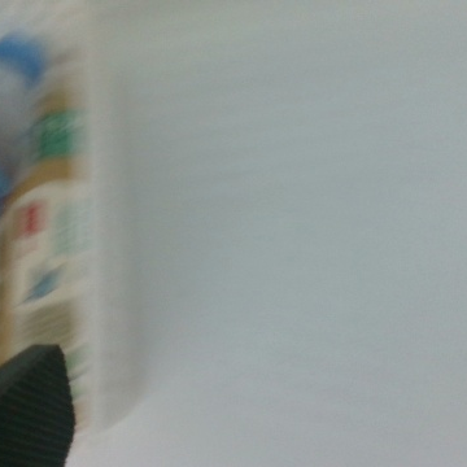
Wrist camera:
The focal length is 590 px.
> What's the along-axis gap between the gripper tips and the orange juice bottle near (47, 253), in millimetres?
approx. 217 mm
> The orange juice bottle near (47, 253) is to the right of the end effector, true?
no
